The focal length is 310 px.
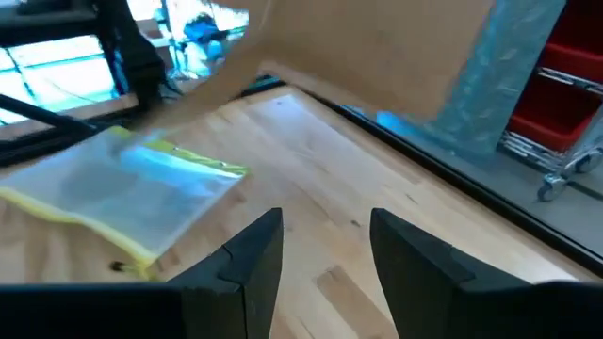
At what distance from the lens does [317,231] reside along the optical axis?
1.524 ft

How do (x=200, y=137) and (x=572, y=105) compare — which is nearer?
(x=200, y=137)

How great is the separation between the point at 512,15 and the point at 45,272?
1.817m

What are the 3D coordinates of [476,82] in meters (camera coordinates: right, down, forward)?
(0.931, -0.464, 1.599)

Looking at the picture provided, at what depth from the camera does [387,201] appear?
51.8cm

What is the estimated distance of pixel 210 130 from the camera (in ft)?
2.211

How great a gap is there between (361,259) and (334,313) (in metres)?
0.089

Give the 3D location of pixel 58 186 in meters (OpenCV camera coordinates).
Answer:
(-0.385, 0.027, 0.479)

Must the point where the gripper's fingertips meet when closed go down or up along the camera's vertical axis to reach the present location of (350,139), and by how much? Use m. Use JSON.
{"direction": "up", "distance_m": 0.083}

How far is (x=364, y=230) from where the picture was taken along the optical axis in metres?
0.468

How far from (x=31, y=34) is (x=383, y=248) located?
100.9cm

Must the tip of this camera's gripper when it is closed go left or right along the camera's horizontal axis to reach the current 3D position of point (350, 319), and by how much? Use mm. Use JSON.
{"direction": "right", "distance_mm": 50}

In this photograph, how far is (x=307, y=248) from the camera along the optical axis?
0.440 metres

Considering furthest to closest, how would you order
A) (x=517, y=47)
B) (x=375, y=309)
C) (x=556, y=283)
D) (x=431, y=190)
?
1. (x=517, y=47)
2. (x=431, y=190)
3. (x=375, y=309)
4. (x=556, y=283)

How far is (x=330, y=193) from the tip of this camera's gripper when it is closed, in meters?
0.422

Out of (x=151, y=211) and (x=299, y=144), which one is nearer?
(x=151, y=211)

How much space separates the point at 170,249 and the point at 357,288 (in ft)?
0.878

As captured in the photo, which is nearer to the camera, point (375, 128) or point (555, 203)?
point (375, 128)

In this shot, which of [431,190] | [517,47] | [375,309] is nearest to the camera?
[375,309]

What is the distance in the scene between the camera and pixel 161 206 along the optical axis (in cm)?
44.6

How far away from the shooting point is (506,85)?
1.476 m

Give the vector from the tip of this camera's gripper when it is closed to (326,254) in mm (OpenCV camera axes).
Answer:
(26, 102, 323)

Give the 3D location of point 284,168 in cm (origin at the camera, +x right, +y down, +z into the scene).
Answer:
(-3.1, -0.3, 57.9)

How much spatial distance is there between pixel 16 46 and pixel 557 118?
6.799ft

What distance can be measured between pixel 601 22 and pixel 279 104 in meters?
1.415

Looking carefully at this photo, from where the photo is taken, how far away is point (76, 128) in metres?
0.608

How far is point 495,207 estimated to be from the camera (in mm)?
506
